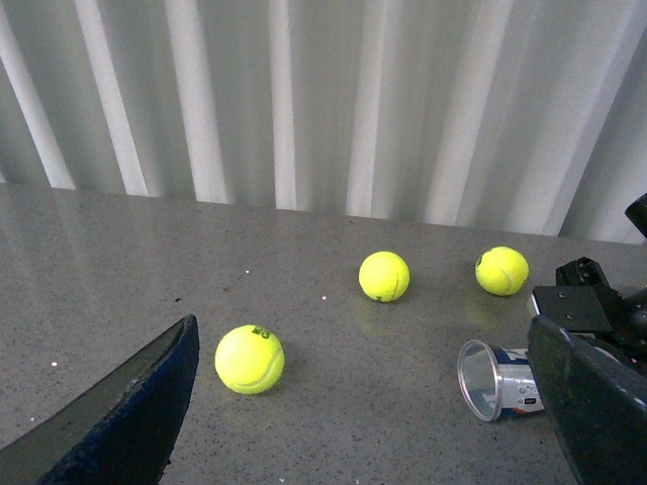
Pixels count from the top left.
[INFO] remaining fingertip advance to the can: 185 millimetres
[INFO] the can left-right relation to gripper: right
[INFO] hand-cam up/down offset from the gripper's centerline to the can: 217 millimetres down
